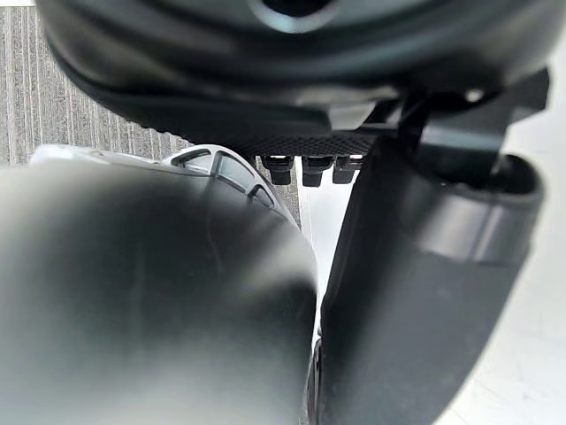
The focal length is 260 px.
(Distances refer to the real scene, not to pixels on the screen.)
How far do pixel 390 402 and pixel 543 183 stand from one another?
2.28 inches

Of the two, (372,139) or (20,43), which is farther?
(20,43)

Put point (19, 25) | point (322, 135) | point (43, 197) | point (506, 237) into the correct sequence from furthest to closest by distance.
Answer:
point (19, 25)
point (43, 197)
point (322, 135)
point (506, 237)

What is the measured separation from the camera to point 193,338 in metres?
0.072

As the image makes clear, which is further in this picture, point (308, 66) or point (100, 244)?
point (100, 244)

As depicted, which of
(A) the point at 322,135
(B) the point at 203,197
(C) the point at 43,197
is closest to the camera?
(A) the point at 322,135

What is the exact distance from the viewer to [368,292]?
5.9cm

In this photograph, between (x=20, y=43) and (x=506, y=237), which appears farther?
(x=20, y=43)

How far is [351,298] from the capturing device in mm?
65

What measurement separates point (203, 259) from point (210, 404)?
44 mm

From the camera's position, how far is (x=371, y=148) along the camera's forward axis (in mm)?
64

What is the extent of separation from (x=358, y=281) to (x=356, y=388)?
28 millimetres

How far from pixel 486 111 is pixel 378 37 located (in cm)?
2.4

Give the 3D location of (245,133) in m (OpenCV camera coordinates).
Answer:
(-0.012, -0.023, 0.066)

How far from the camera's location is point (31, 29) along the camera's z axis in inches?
20.43

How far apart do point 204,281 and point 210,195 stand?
5.6cm

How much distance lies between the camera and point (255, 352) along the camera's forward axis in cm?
8.4

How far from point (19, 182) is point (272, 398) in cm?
11.8

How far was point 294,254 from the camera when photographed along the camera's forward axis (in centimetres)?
13.3

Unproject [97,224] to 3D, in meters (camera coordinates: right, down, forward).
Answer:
(-0.064, 0.000, 0.086)

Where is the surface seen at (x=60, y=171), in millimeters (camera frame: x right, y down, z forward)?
(-93, -22, 105)

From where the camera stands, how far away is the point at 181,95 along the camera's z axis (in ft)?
0.171

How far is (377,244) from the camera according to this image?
56 mm
